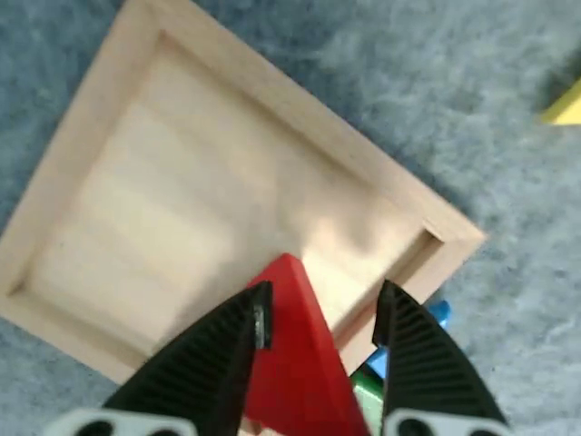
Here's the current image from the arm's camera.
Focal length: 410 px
Work out how far the spot at x=564, y=213 is from the camera's viewpoint.
Options: 3.2 cm | 13.2 cm | 1.6 cm | 6.5 cm
13.2 cm
Which one is farther, camera-wise: the spot at x=307, y=417 or the spot at x=34, y=197?
Options: the spot at x=34, y=197 | the spot at x=307, y=417
the spot at x=34, y=197
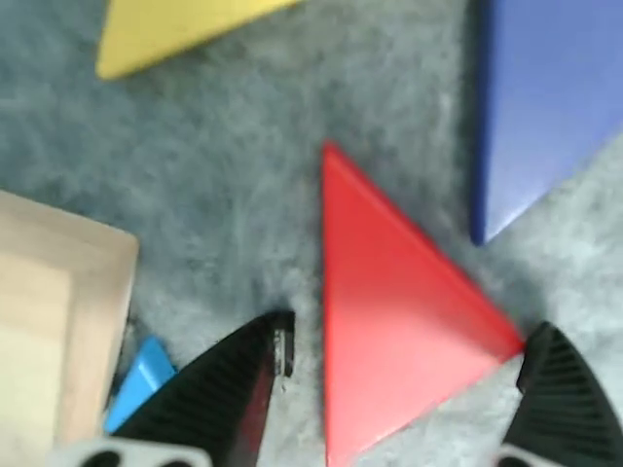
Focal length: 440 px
Work out how far the red triangle @ x=389, y=322 is from the camera's viewpoint.
Options: 10.6 cm | 23.9 cm | 15.9 cm
10.6 cm
Which one is farther, camera-wise: the wooden tray @ x=58, y=322 or the yellow triangle @ x=176, y=29?
Options: the wooden tray | the yellow triangle
the wooden tray
